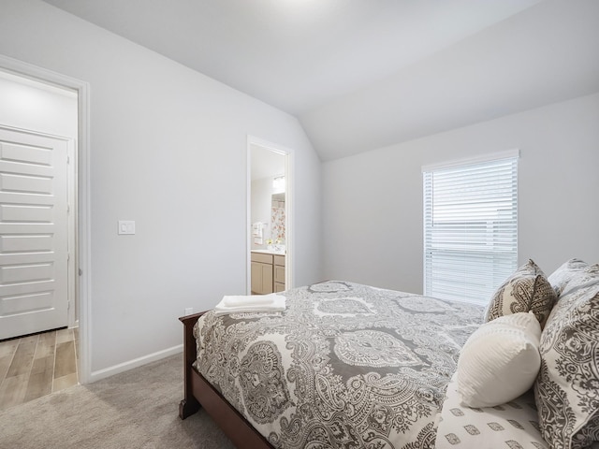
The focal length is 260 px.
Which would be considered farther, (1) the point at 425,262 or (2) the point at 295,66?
(1) the point at 425,262

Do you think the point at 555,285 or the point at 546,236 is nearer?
the point at 555,285

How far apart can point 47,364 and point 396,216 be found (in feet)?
12.5

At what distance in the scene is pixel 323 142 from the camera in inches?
151

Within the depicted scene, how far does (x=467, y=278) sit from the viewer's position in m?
2.85

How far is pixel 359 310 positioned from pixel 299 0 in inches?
84.3

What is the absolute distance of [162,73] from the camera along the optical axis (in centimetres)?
242

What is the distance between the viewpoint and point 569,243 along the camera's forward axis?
7.35 feet

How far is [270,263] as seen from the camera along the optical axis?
14.1 feet

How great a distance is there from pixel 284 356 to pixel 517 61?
288 cm

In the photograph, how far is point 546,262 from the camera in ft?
7.72

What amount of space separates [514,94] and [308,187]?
8.14 ft

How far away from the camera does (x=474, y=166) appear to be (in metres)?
2.77

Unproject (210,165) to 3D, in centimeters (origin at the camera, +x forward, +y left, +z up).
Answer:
(274, 94, 63)

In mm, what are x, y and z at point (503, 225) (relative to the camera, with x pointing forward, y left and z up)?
(2600, -2029, -14)

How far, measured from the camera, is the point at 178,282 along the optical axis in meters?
2.50

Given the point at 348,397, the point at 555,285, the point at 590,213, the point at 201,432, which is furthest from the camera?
the point at 590,213

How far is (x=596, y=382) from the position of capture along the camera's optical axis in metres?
0.60

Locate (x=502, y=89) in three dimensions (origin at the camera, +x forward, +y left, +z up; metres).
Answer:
(2.37, -1.84, 1.23)

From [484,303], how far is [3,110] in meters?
5.33

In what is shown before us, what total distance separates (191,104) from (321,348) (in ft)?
8.43

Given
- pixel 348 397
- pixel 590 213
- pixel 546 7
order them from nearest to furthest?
pixel 348 397, pixel 546 7, pixel 590 213
